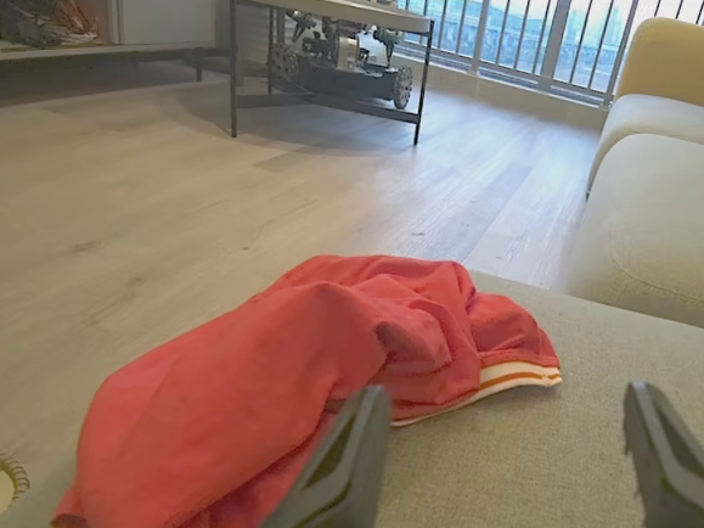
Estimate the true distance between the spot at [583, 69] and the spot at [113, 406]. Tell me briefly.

approx 4.04 metres

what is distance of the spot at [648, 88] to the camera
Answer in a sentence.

That's 2.67 metres.

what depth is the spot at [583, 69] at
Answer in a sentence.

That's 3.76 metres.

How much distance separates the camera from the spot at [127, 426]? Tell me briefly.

0.26 metres from the camera.

